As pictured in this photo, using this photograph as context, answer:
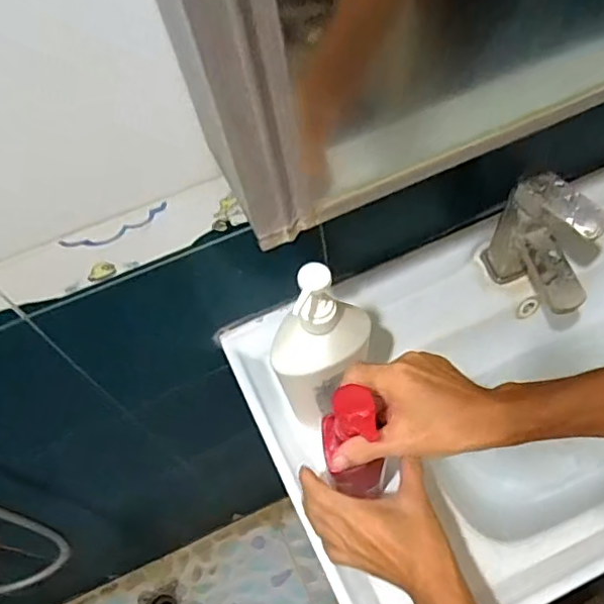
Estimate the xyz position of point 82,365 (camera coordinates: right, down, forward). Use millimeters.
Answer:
(-260, 81, 713)

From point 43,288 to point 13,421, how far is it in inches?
9.89

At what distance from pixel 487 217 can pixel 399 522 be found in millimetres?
482

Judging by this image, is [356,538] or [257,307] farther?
[257,307]

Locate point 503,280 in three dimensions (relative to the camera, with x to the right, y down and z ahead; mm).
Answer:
(284, -26, 800)

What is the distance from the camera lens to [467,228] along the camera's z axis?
82.2cm

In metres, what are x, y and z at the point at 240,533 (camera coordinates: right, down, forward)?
(-0.151, 0.586, 1.398)

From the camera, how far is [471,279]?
2.645 ft

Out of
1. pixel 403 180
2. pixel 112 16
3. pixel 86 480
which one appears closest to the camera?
pixel 112 16

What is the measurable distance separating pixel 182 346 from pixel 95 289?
0.17 meters

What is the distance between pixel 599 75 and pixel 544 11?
153 millimetres

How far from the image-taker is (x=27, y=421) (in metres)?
0.77

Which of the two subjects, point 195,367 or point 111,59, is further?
point 195,367

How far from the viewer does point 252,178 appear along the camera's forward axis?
0.42 m

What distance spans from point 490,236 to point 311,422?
0.38 meters

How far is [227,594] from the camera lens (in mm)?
1333

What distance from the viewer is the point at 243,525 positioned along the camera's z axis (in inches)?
55.44

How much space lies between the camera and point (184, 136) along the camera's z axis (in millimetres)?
530

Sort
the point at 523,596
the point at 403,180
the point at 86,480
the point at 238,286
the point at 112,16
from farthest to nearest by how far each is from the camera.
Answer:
1. the point at 86,480
2. the point at 238,286
3. the point at 523,596
4. the point at 403,180
5. the point at 112,16

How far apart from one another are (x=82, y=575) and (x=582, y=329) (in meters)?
1.19

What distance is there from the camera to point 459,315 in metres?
0.80

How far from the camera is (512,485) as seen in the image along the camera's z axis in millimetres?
752

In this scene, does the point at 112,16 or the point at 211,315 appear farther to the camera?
the point at 211,315
